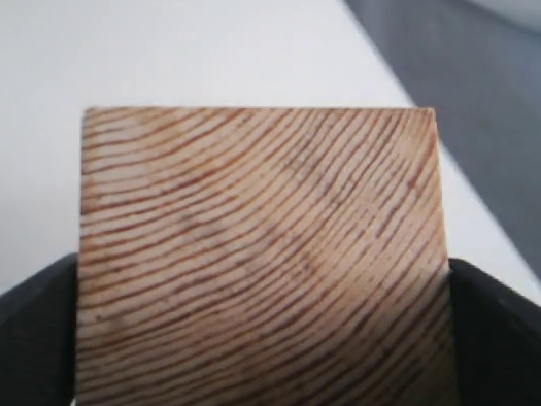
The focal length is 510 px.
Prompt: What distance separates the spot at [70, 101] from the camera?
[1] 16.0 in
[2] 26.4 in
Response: [1] 16.0 in

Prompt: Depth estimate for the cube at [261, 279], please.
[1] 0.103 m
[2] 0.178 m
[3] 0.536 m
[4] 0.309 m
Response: [1] 0.103 m

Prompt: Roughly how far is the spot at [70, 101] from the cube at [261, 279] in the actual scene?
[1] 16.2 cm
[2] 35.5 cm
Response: [2] 35.5 cm

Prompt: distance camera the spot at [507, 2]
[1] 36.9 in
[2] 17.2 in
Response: [1] 36.9 in

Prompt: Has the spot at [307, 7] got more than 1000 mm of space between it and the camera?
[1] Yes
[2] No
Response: [2] No

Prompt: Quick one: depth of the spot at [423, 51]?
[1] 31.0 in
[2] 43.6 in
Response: [2] 43.6 in

